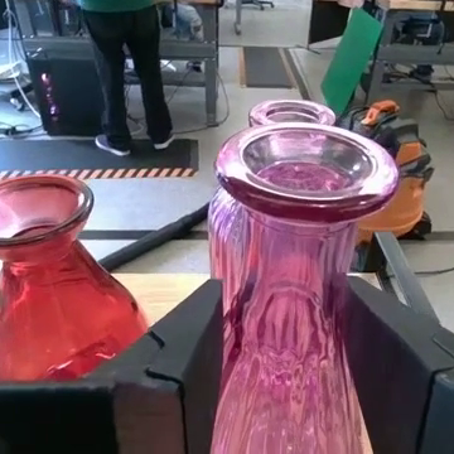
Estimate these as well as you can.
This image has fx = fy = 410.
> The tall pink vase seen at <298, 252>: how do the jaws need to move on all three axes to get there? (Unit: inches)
0.1 inches to the right, 0.7 inches up and 0.5 inches back
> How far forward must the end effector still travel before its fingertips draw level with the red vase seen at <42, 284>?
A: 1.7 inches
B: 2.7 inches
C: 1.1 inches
C
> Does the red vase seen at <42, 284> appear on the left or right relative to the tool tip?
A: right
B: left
B
